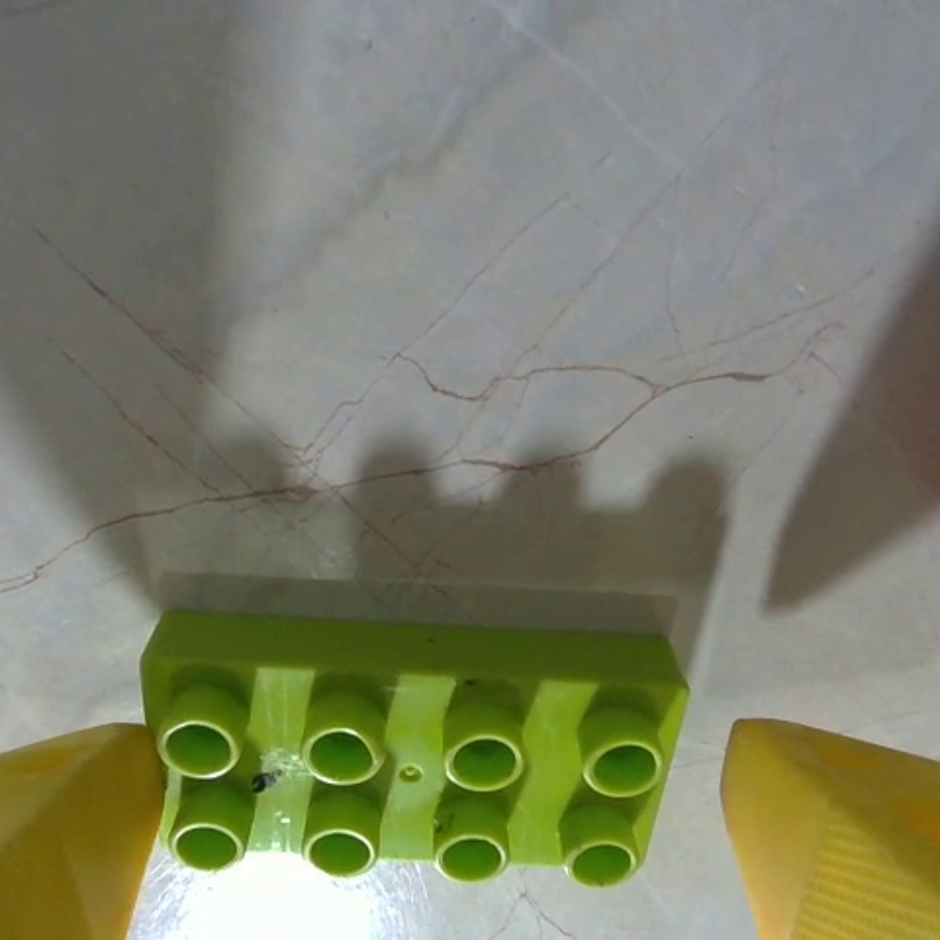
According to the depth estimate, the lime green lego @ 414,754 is 92 mm from the camera.
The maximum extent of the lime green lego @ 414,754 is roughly 57 mm.
